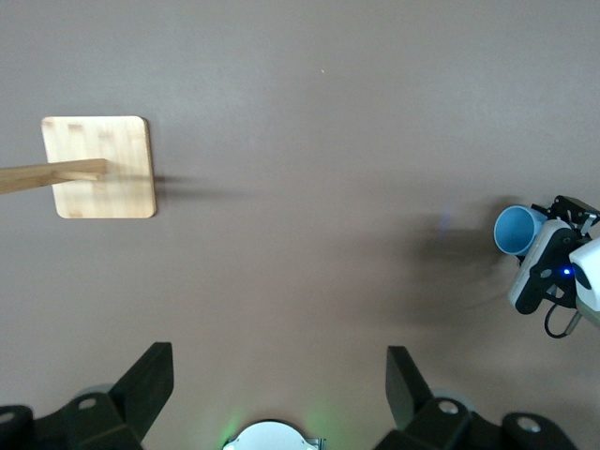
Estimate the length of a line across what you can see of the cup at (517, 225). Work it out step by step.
Physical size ≈ 7.2 cm
Endpoints: (501, 252), (529, 207)
Size in the image = sqrt((529 - 501)^2 + (252 - 207)^2) = 53 px
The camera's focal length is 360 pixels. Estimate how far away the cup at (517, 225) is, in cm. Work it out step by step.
Distance from the camera = focal length * physical size / size in the image = 360 * 7.2 / 53 = 48.9 cm
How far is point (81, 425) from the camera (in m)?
0.095
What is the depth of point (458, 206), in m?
0.593
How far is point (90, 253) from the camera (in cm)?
61.6
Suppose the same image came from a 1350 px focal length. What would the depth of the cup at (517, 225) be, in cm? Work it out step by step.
Distance from the camera = focal length * physical size / size in the image = 1350 * 7.2 / 53 = 183.4 cm
